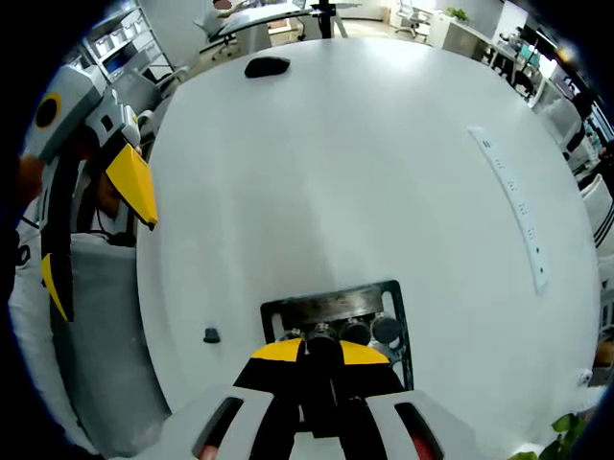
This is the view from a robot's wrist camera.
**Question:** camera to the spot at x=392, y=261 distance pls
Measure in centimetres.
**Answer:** The camera is 19.3 cm from the spot at x=392, y=261.

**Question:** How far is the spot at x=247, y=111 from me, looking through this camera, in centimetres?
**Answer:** The camera is 26.2 cm from the spot at x=247, y=111.

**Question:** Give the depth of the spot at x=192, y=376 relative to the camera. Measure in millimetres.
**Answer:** Around 169 mm.

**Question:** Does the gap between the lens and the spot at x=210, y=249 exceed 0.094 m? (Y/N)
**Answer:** Y

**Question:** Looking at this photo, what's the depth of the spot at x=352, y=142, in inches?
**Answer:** The depth is 9.1 in.

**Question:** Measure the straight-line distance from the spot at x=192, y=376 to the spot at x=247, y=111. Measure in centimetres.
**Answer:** Just about 38.1 cm.

